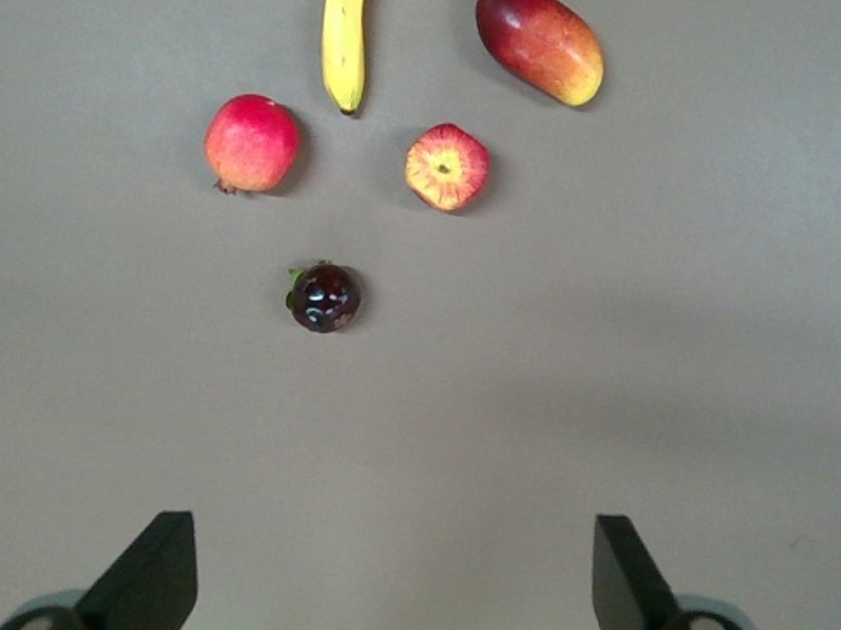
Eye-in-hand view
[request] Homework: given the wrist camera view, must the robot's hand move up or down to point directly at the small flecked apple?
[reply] Up
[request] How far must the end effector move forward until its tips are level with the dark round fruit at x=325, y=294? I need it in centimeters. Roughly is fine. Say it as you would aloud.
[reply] Forty-one centimetres
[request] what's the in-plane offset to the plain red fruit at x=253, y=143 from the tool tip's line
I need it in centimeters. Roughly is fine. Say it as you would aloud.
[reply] Left by fourteen centimetres and up by fifteen centimetres
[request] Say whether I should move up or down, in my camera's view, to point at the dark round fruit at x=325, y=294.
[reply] Up
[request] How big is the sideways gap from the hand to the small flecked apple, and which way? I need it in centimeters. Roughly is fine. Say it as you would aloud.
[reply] Right by two centimetres
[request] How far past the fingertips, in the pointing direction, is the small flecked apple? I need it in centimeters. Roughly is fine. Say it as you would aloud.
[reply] Thirty-nine centimetres
